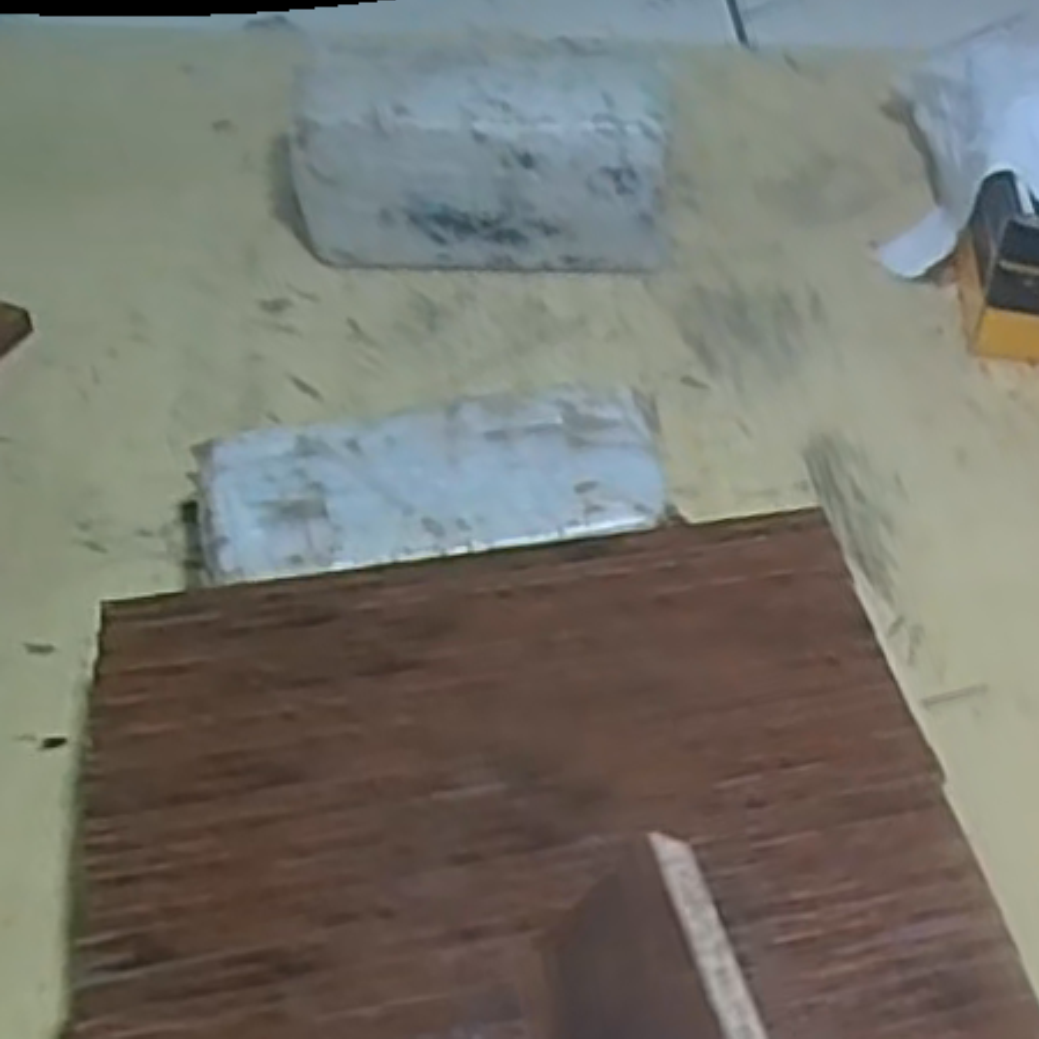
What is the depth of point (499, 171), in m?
0.827
